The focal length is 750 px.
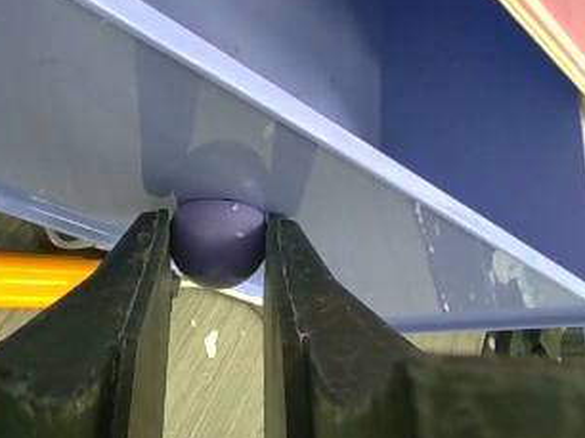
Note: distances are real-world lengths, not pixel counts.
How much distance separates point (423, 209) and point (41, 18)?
7.2cm

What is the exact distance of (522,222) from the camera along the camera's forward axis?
216mm

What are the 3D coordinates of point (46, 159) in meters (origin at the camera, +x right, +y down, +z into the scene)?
(-0.036, -0.009, 0.108)

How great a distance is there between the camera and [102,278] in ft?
0.35

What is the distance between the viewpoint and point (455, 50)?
24.1 centimetres

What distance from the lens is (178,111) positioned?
9.7cm

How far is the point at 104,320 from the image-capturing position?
91 millimetres

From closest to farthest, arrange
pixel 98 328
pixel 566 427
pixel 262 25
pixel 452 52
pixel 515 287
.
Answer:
pixel 566 427, pixel 98 328, pixel 515 287, pixel 262 25, pixel 452 52

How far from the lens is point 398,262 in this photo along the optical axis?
150 mm

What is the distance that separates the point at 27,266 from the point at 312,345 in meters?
0.17

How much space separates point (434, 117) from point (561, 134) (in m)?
0.04

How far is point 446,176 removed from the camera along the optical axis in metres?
0.24

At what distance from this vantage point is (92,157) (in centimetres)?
10.8

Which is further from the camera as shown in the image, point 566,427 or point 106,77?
point 106,77

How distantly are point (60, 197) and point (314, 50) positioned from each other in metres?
0.13

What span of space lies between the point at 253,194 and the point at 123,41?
0.142 feet

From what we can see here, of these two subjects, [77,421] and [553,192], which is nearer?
[77,421]

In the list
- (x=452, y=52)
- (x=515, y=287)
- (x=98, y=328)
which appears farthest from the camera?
(x=452, y=52)

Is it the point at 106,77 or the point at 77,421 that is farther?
the point at 106,77

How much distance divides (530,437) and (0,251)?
0.705ft

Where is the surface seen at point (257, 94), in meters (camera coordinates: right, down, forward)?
(-0.005, -0.016, 0.095)

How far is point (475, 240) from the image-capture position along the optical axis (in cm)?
13.9

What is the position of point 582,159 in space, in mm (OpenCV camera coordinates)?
(81, -17, 218)
